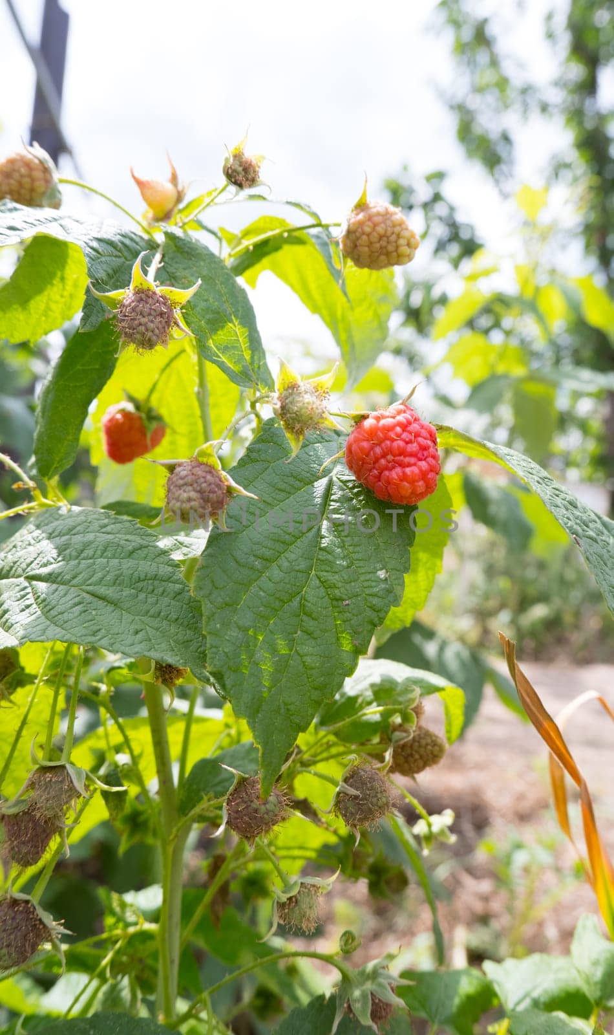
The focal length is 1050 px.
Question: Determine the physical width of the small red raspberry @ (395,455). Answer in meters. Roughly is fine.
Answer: 0.02

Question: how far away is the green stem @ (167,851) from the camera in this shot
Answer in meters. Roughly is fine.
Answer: 0.24

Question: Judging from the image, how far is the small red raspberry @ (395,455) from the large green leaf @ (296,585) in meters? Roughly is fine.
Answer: 0.03

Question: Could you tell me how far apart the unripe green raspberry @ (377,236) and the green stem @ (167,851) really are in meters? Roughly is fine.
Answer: 0.15

